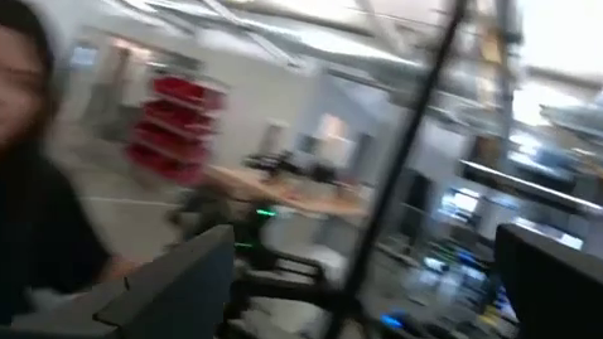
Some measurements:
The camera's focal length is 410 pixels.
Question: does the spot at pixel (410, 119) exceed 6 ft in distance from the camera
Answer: No

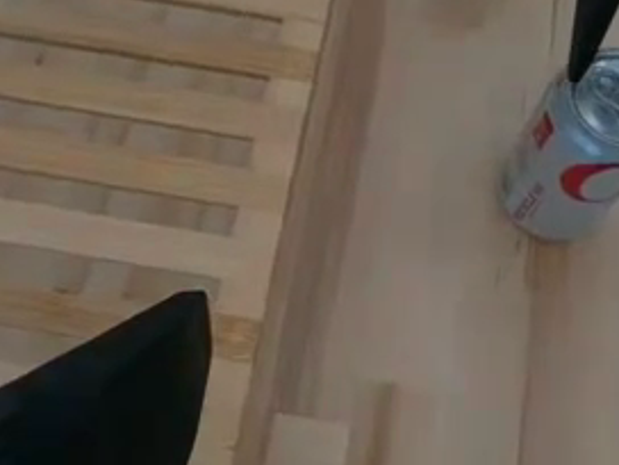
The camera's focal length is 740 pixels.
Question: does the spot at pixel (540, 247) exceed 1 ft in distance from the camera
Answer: Yes

